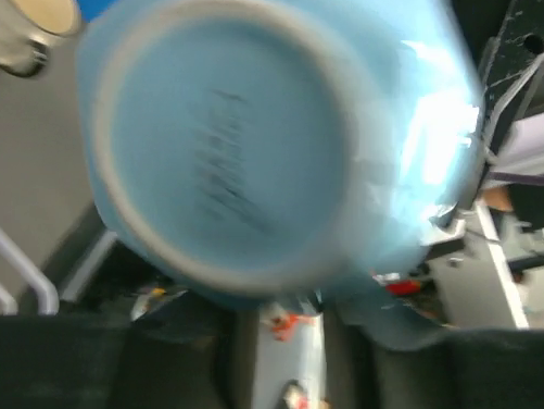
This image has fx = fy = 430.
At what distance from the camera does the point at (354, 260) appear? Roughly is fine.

3 inches, roughly.

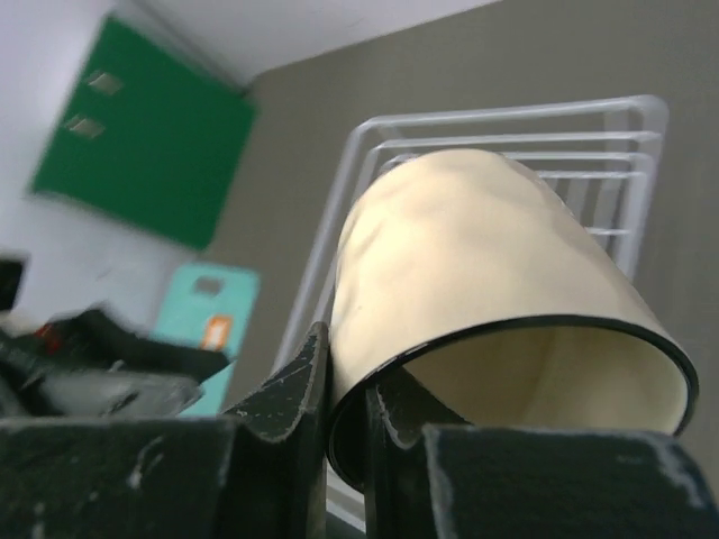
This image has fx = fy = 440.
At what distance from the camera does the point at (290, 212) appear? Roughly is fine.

28 inches, roughly.

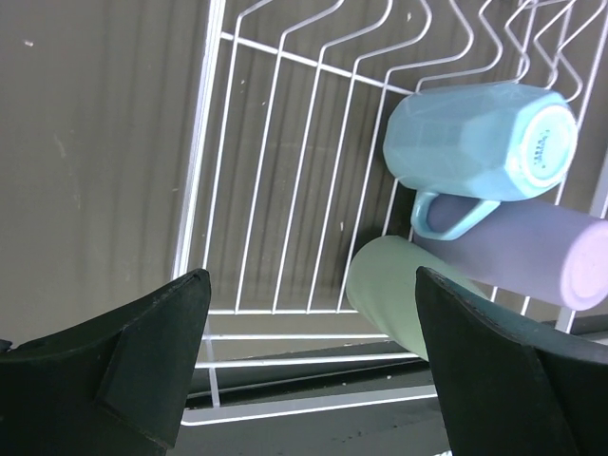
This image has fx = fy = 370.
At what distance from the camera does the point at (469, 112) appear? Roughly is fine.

9 inches, roughly.

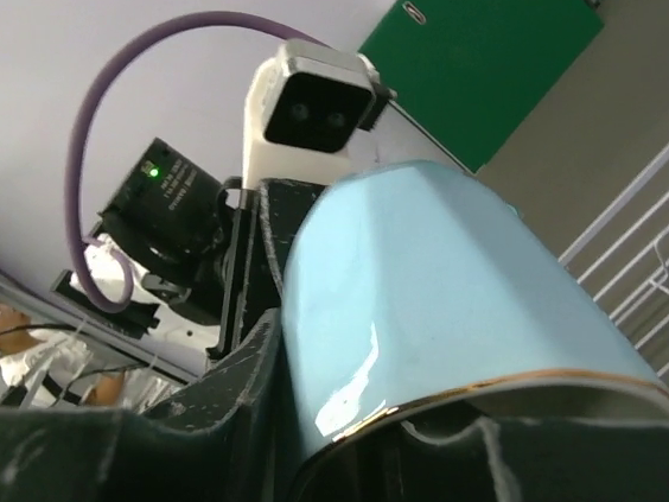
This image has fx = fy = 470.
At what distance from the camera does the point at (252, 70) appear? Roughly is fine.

29 inches, roughly.

